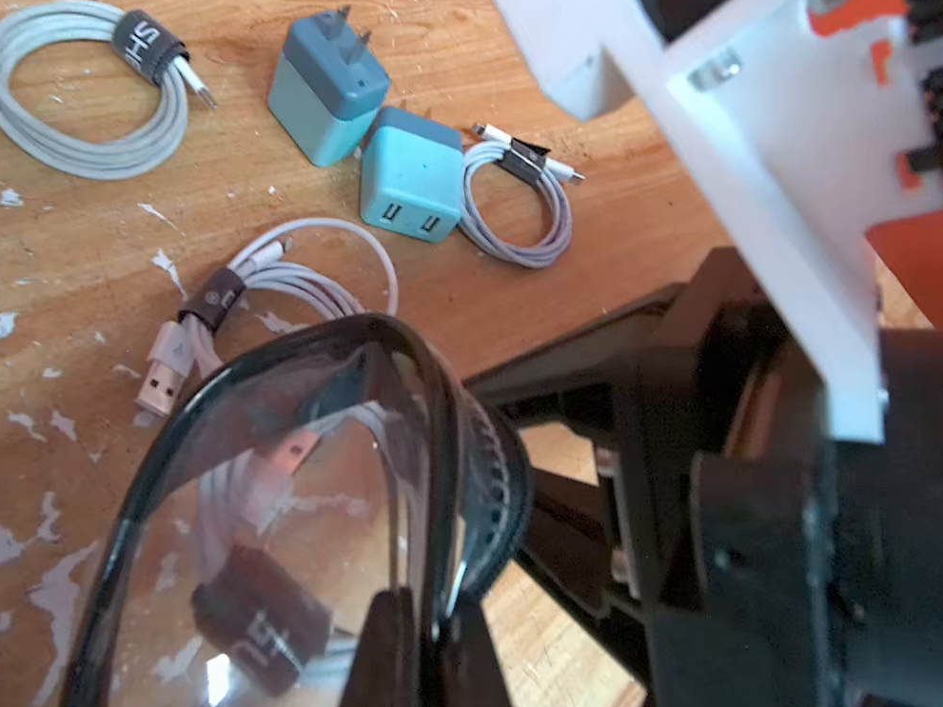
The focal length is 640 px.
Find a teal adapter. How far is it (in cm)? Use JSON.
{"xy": [414, 147], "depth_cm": 27.6}
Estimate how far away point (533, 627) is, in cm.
22.8
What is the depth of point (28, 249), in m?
0.21
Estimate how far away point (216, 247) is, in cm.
24.1
